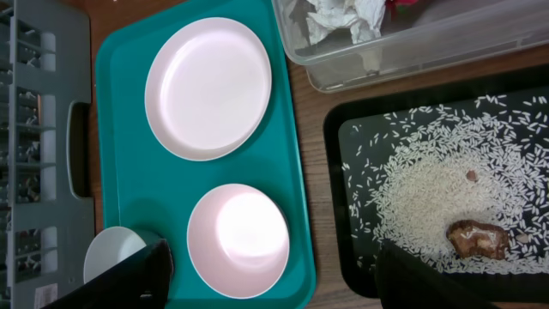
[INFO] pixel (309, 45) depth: 32.3 cm.
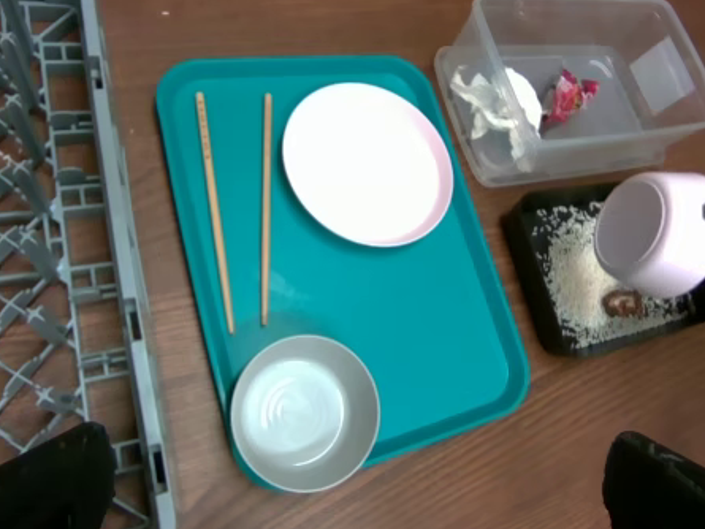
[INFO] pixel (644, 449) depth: 8.3 cm.
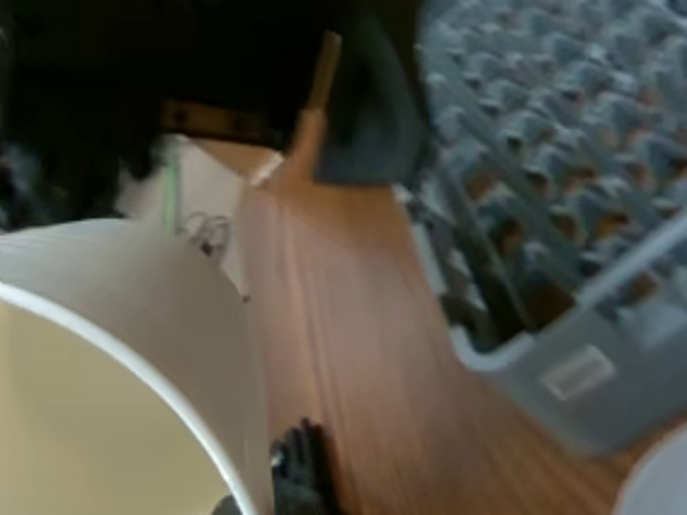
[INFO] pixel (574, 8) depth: 64.2 cm.
